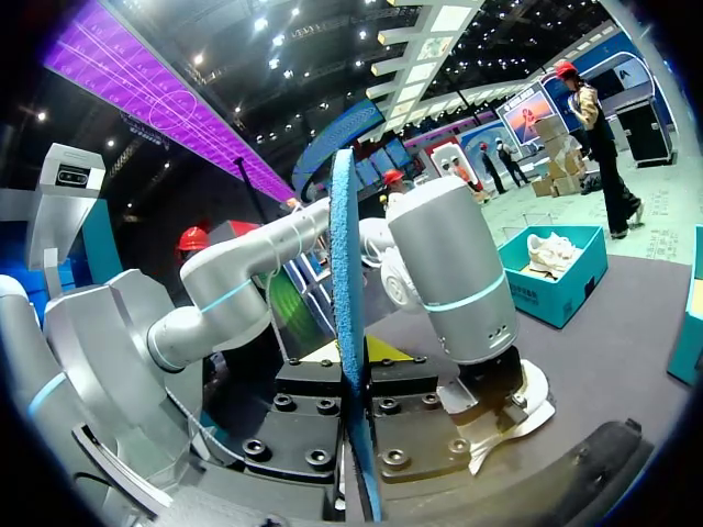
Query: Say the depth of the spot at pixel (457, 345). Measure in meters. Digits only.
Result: 0.206
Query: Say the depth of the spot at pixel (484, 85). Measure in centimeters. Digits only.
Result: 647.7
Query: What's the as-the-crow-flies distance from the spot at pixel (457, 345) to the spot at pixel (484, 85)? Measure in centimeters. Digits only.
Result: 1055.8
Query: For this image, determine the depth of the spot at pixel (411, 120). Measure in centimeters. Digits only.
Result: 758.8
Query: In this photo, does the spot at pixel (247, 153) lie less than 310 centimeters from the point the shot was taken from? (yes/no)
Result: no
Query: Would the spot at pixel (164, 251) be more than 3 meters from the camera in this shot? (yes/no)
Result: yes
